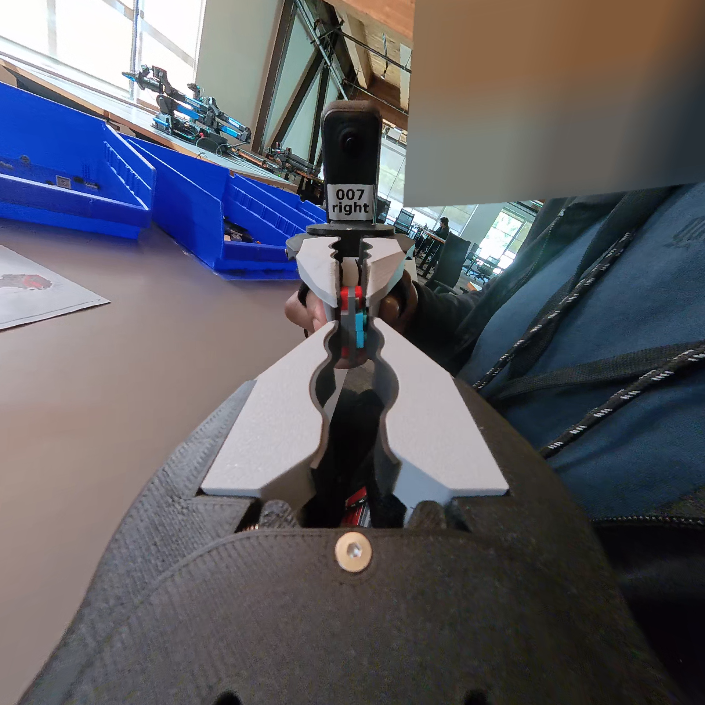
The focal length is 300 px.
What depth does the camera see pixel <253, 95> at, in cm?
Close to 451.6 cm.

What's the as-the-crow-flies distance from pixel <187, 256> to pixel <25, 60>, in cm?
Approximately 320.5 cm.

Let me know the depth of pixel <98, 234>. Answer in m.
Maybe 0.402 m.

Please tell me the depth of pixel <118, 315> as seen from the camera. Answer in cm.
About 29.1 cm from the camera.

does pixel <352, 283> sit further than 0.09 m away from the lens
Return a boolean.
True

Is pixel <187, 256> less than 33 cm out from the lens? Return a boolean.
False

